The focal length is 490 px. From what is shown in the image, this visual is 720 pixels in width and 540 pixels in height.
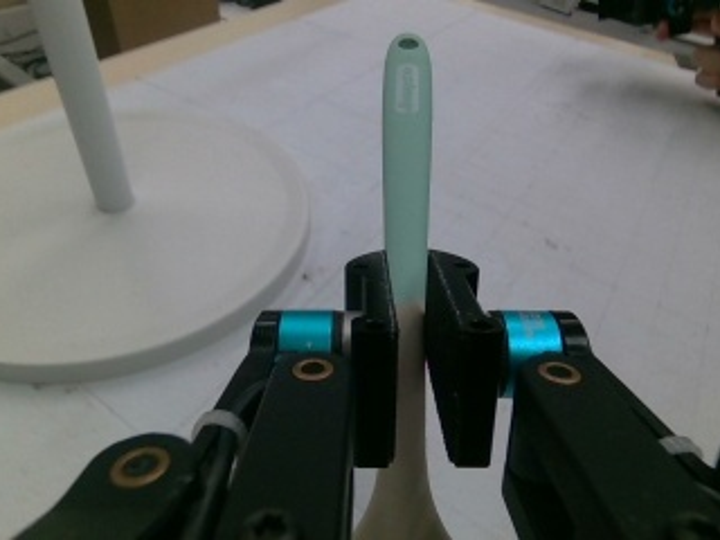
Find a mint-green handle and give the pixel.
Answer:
(408, 145)

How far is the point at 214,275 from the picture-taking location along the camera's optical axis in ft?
0.77

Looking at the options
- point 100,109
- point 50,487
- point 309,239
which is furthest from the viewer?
point 309,239

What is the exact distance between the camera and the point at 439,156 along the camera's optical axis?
35.0 centimetres

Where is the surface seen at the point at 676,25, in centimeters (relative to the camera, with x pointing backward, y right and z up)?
(-41.7, 27.2, 21.0)

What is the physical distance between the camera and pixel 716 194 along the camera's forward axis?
34.9 centimetres

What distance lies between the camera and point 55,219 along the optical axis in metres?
0.25

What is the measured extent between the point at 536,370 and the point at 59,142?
12.84 inches

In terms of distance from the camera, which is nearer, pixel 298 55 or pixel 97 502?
pixel 97 502

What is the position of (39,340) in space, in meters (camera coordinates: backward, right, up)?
(-0.199, -0.131, -0.029)

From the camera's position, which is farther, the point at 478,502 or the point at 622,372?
the point at 622,372

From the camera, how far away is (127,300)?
218 mm

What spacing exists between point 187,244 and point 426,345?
0.600 ft

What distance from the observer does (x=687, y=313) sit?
0.26 metres

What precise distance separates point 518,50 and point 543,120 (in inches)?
6.13

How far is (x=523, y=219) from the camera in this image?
0.31 m

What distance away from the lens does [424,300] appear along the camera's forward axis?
101 millimetres

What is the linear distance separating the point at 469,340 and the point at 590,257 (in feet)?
0.80
